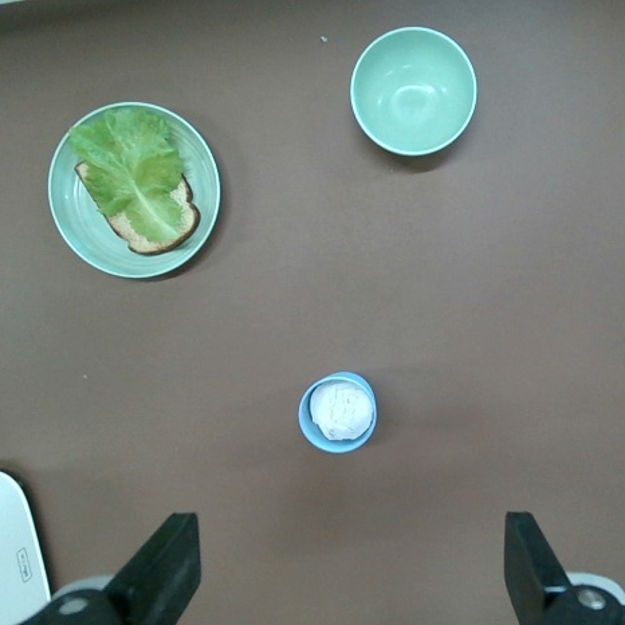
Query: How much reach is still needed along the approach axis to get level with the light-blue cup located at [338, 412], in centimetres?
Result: The light-blue cup located at [338, 412] is 38.7 centimetres ahead.
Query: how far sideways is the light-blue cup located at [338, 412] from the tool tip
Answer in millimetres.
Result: That's 41 millimetres left.
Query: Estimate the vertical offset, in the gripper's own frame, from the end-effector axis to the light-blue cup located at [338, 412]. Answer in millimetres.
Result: In gripper coordinates, the vertical correction needed to align with the light-blue cup located at [338, 412] is 62 millimetres down.
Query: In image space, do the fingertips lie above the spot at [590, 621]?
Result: Yes.
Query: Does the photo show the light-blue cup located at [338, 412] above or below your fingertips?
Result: The light-blue cup located at [338, 412] appears above the fingertips in the photo.
